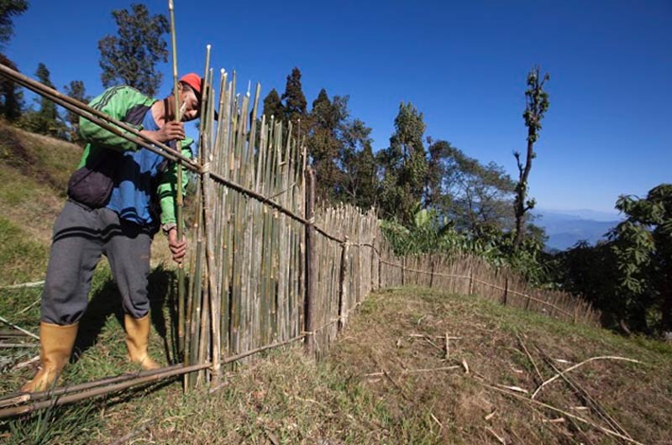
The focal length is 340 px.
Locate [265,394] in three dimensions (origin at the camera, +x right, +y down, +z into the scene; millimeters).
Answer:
(-417, 1010, 1977)

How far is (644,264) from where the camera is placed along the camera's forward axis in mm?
6121

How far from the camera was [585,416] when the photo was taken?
3000 mm

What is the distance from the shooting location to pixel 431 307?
5.25 m

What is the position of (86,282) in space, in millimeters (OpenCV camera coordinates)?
(-1348, 325, 1820)

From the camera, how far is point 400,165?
24.0 m

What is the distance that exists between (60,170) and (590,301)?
12511 mm

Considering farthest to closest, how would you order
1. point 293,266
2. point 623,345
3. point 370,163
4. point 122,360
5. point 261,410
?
point 370,163 > point 623,345 > point 293,266 > point 122,360 > point 261,410

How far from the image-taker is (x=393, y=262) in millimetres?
6902

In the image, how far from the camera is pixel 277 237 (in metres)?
2.52

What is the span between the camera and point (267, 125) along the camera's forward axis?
2.37 metres

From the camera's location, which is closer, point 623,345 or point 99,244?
point 99,244

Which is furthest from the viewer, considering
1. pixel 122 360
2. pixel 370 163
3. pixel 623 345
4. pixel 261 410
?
pixel 370 163

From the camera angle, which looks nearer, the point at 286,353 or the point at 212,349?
the point at 212,349

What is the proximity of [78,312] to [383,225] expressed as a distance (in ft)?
27.4

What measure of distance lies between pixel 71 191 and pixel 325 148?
20.8 m

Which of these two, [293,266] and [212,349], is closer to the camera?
[212,349]

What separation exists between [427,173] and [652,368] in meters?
22.9

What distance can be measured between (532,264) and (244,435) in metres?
8.24

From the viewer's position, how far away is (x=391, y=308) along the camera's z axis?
5070 mm

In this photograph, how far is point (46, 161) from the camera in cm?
849

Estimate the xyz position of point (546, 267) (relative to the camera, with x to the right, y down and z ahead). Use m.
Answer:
(4.96, 1.06, 7.93)

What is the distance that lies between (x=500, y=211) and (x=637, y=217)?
82.3 feet
